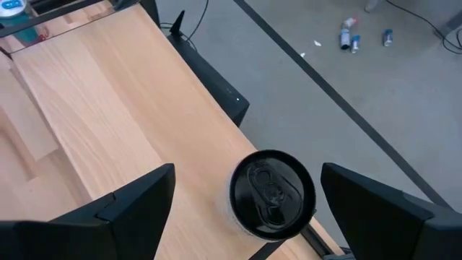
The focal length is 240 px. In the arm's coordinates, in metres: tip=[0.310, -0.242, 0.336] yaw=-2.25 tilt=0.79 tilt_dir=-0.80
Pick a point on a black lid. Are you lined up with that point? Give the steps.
Black lid: pixel (271, 188)
Spot straight below the gripper: (238, 187)
Offset right in the image ≈ 0.021 m
Offset up in the image ≈ 0.001 m
Image right, in the arm's axes = (cos(yaw), sin(yaw)) = (cos(-2.25), sin(-2.25)) = (-0.628, -0.778)
Image up, in the arm's axes = (-sin(yaw), cos(yaw)) = (0.778, -0.628)
Move = offset right * image right + offset up * image up = 0.021 * (-0.628, -0.778) + 0.001 * (0.778, -0.628) = (-0.012, -0.017) m
Target = tip + move = (0.310, -0.242) + (-0.012, -0.017) = (0.298, -0.259) m
Length of the move = sqrt((-0.012)^2 + (-0.017)^2) = 0.021 m
Lined up (within 0.02 m)? 0.021 >= 0.02, so no
